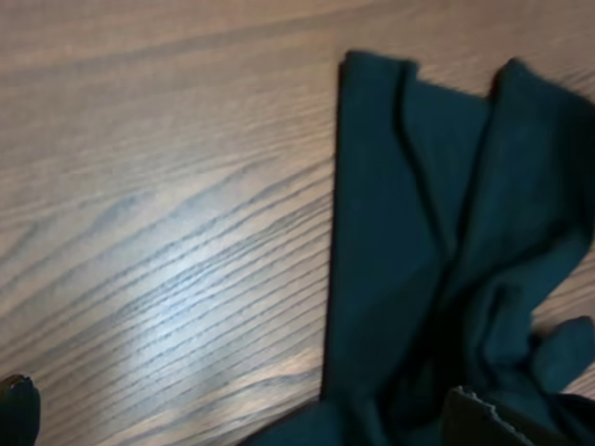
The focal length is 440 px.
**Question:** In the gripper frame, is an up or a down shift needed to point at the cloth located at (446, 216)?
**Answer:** down

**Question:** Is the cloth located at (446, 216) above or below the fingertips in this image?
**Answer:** above

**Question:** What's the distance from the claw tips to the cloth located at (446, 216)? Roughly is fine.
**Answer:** 0.26 m

